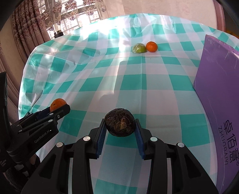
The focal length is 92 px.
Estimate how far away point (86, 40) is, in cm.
39.4
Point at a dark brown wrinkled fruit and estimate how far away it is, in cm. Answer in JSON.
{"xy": [119, 122], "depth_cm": 10.2}
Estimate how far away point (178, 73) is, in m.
0.194
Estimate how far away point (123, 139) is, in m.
0.125
